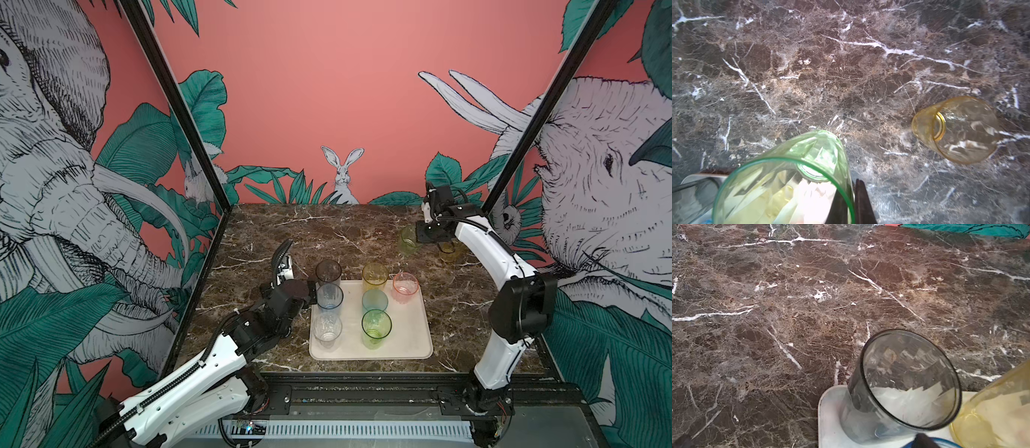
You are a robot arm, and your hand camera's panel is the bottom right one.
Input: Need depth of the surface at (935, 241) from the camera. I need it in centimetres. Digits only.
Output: 59
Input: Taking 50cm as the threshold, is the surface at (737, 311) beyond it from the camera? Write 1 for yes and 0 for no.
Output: 0
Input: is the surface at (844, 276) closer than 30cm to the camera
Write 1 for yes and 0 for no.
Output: 0
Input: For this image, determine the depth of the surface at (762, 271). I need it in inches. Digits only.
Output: 16
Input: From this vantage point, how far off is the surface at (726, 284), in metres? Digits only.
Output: 0.37
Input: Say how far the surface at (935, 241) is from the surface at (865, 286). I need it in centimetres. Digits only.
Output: 25
